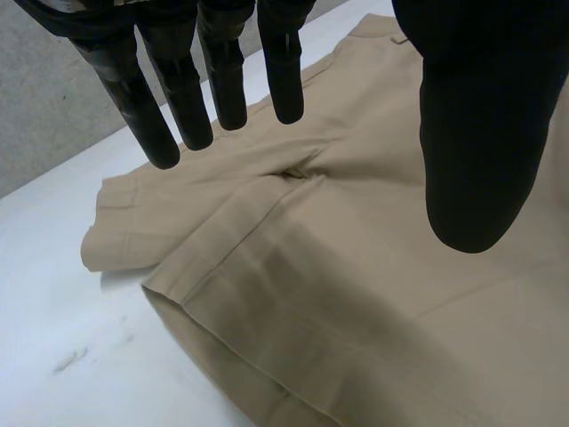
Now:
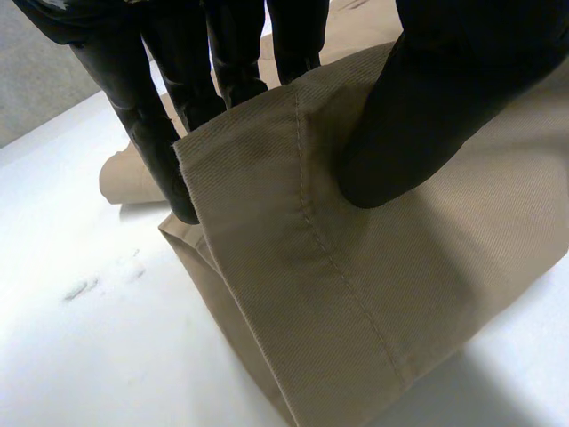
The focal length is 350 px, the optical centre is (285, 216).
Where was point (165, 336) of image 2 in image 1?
[160, 392]
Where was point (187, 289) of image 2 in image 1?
[175, 348]
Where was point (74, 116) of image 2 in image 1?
[37, 189]
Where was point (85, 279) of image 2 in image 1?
[74, 350]
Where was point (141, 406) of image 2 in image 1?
out of view
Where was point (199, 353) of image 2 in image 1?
[193, 402]
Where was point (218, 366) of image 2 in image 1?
[210, 410]
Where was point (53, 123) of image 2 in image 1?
[15, 196]
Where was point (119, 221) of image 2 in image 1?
[102, 291]
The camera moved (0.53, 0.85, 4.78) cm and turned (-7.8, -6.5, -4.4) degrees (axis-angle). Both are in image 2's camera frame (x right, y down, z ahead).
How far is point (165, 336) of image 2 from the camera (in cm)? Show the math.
Match in image 1: (160, 392)
Lens distortion: small
With the camera's turn undone = (160, 392) rotated by (7.8, 6.5, 4.4) degrees = (198, 324)
Parallax in x = 198 - 165 = 33 px
Pixels from centre = 198 - 285 = -87 px
Depth = (focal length * move right - pixels from centre * move ahead) / parallax = (350 * 0.53 - (-87) * 4.78) / 33 = (185.5 - (-415.86)) / 33 = 601.36 / 33 = 18.2 cm
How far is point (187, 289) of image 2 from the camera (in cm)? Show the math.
Match in image 1: (175, 348)
Lens distortion: small
With the camera's turn undone = (175, 348) rotated by (7.8, 6.5, 4.4) degrees = (213, 286)
Parallax in x = 213 - 187 = 26 px
Pixels from centre = 213 - 285 = -72 px
Depth = (focal length * move right - pixels from centre * move ahead) / parallax = (350 * 0.53 - (-72) * 4.78) / 26 = (185.5 - (-344.16)) / 26 = 529.66 / 26 = 20.4 cm
